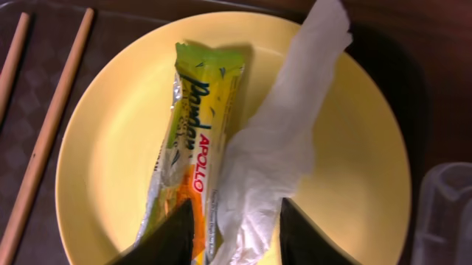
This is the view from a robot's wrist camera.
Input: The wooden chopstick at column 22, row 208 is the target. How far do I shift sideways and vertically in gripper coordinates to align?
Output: left 12.8 centimetres and down 3.1 centimetres
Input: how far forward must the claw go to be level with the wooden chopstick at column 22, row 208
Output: 3.8 centimetres
